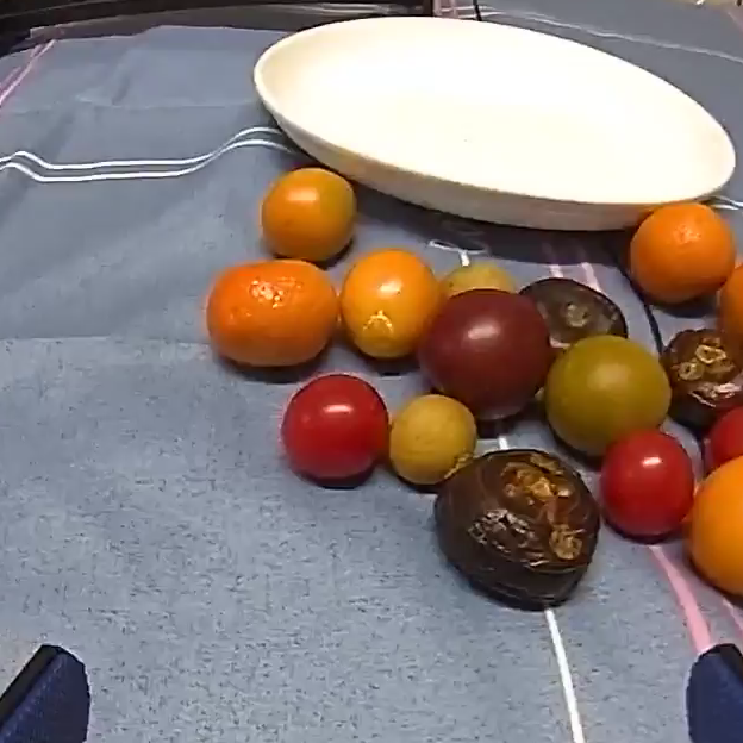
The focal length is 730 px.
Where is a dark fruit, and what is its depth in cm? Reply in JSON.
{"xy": [486, 351], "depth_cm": 21.3}
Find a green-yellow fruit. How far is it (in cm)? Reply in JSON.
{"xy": [432, 432], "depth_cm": 20.3}
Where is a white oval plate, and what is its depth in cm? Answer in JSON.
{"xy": [479, 120], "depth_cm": 37.7}
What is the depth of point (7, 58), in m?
0.445
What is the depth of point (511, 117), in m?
0.386
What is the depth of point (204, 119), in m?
0.376
